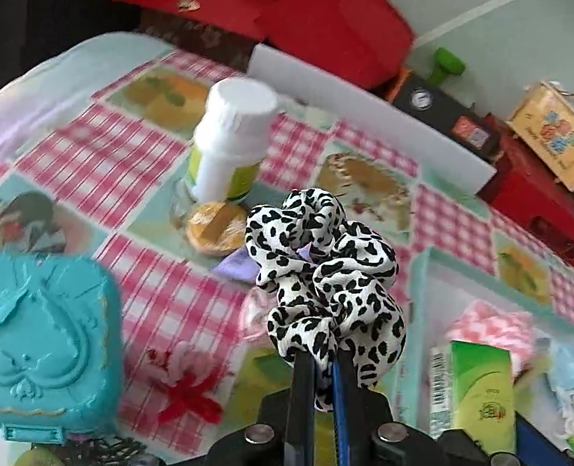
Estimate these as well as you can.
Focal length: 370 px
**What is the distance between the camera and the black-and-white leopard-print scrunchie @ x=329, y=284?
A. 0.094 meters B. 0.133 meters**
B

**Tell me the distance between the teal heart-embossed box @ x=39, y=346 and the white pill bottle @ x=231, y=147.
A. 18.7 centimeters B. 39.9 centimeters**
A

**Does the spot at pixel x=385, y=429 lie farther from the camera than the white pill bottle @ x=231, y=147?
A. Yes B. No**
B

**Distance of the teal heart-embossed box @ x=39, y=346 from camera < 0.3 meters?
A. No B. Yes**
B

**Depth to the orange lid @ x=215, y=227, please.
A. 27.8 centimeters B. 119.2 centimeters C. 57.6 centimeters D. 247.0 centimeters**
A

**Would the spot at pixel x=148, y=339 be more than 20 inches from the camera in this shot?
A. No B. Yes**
A

